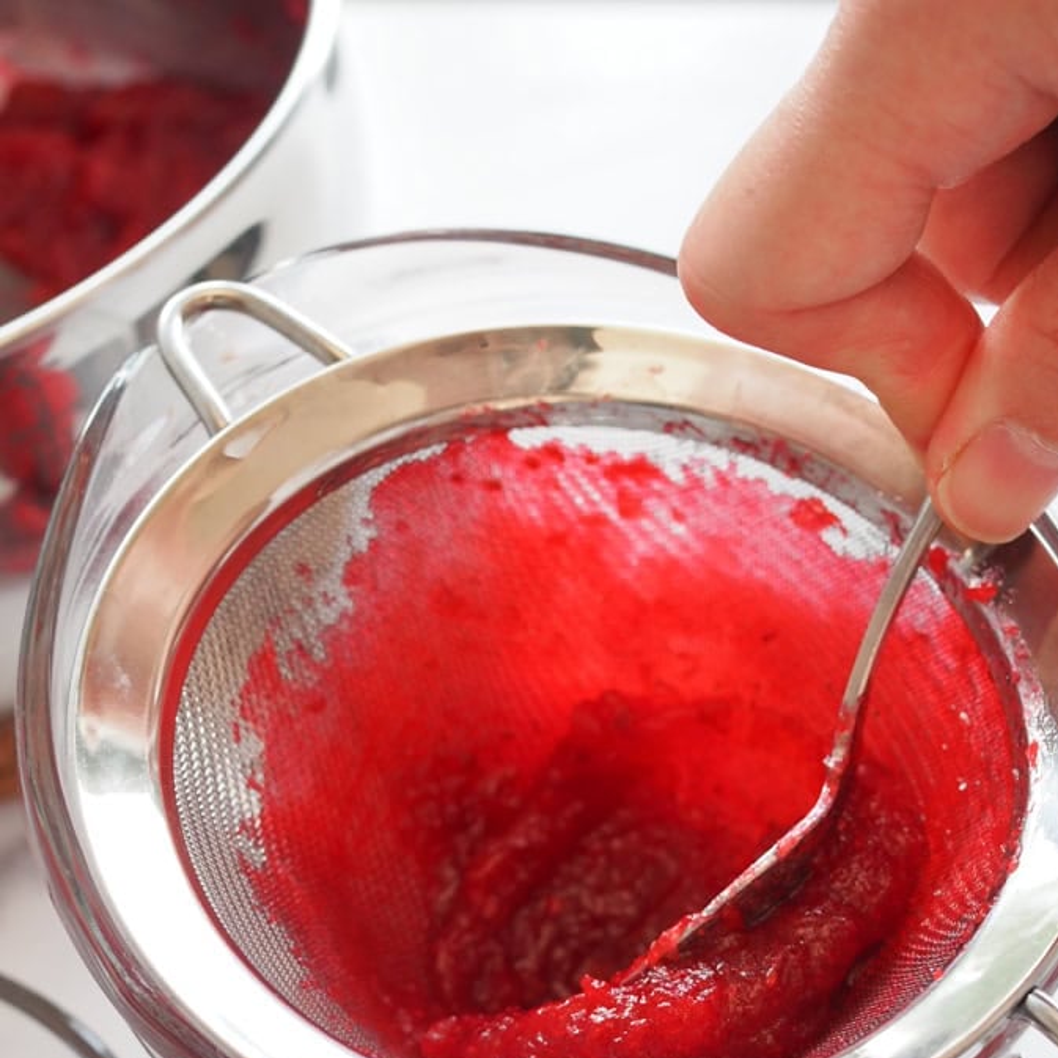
d(the fine mesh sieve at 510,689, the sieve support hook at 246,307) - 6.5cm
the sieve support hook at 246,307 width across - 2.3cm
the sieve support hook at 246,307 z distance from camera - 35.5cm
sensor-to-metal spoon at 848,723 distance - 34.8cm
